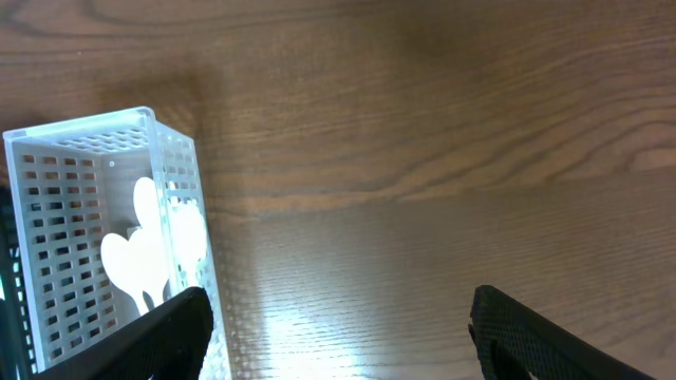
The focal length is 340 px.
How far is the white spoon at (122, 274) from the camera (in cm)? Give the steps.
Actual size ≈ 2.9 cm
Edges: (110, 279), (138, 270)
Size in the image = √((138 - 110)² + (279 - 270)²) = 29 px
Depth = focal length × actual size / size in the image = 340 × 2.9 / 29 = 34.0 cm
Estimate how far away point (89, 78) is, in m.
0.36
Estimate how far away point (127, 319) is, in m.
0.35
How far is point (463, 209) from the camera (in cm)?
33.5
